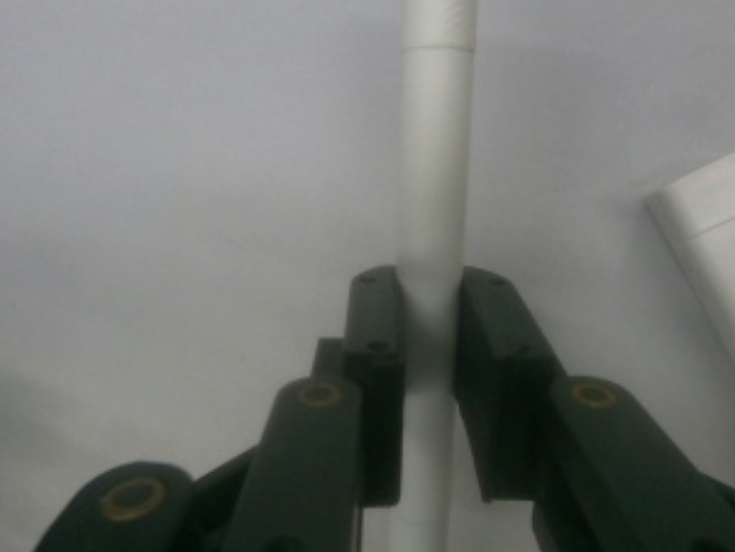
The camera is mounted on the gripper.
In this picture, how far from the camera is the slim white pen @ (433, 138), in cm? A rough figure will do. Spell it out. Eight centimetres.
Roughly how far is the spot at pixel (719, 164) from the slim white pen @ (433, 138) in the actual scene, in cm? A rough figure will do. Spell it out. Six centimetres.
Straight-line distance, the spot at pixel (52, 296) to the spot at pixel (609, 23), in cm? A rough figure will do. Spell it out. Nineteen centimetres.
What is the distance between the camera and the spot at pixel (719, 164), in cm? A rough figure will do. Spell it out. Ten centimetres.
